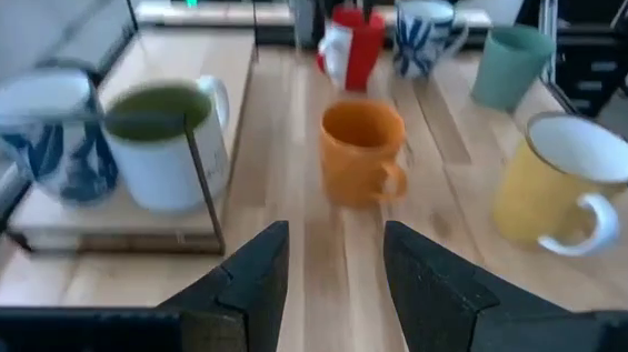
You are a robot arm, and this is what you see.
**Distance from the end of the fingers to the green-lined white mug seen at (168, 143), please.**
About 21.3 centimeters

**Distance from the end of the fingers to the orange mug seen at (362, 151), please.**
About 23.5 centimeters

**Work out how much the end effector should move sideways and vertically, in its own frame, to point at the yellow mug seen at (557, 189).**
Right by 20.4 centimeters; down by 6.1 centimeters

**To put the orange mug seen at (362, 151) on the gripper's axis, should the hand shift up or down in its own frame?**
Down

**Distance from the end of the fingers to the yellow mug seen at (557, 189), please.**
About 28.5 centimeters

